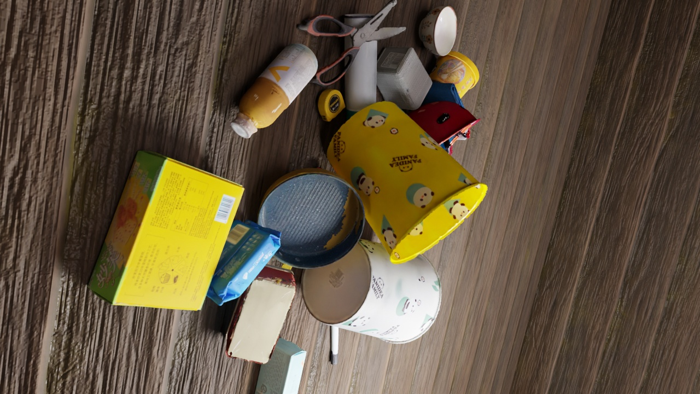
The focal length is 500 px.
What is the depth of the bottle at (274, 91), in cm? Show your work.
Opposite edges: (310, 49), (236, 134)
Physical span across the line of sight ≈ 18.7 cm
Span in pixels = √((310 − 236)² + (134 − 49)²) = 113 px
Depth = focal length × physical span / span in pixels = 500 × 18.7 / 113 = 82.7 cm
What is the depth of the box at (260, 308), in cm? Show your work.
Opposite edges: (278, 267), (242, 360)
Physical span across the line of sight ≈ 17.6 cm
Span in pixels = √((278 − 242)² + (360 − 267)²) = 100 px
Depth = focal length × physical span / span in pixels = 500 × 17.6 / 100 = 88.0 cm
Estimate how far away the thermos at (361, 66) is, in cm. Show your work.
Opposite edges: (358, 14), (359, 110)
Physical span across the line of sight ≈ 19.5 cm
Span in pixels = √((359 − 358)² + (110 − 14)²) = 96 px
Depth = focal length × physical span / span in pixels = 500 × 19.5 / 96 = 101.6 cm
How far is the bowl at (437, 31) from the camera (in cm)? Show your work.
Opposite edges: (439, 6), (439, 56)
Physical span across the line of sight ≈ 12.1 cm
Span in pixels = 56 − 6 = 50 px
Depth = focal length × physical span / span in pixels = 500 × 12.1 / 50 = 121.0 cm
